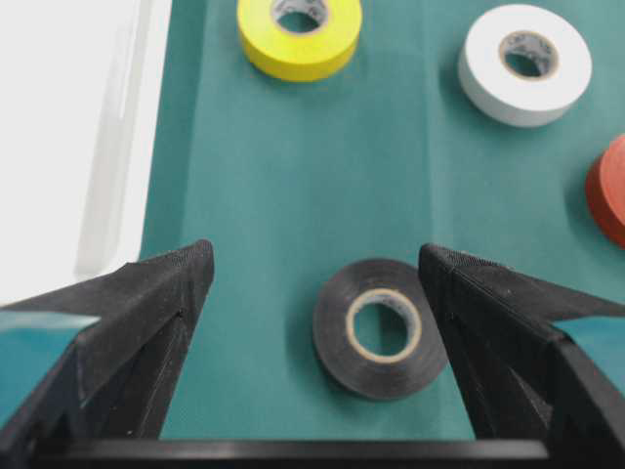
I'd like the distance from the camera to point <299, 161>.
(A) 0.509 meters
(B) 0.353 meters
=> (B) 0.353 meters
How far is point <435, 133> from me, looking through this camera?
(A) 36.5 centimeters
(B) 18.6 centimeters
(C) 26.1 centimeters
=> (A) 36.5 centimeters
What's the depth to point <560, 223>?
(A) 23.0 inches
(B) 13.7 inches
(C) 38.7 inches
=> (B) 13.7 inches
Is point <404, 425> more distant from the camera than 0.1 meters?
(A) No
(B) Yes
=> (B) Yes
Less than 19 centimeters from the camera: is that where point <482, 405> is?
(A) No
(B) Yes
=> (B) Yes
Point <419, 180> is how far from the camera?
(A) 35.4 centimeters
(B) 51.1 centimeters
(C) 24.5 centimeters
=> (A) 35.4 centimeters
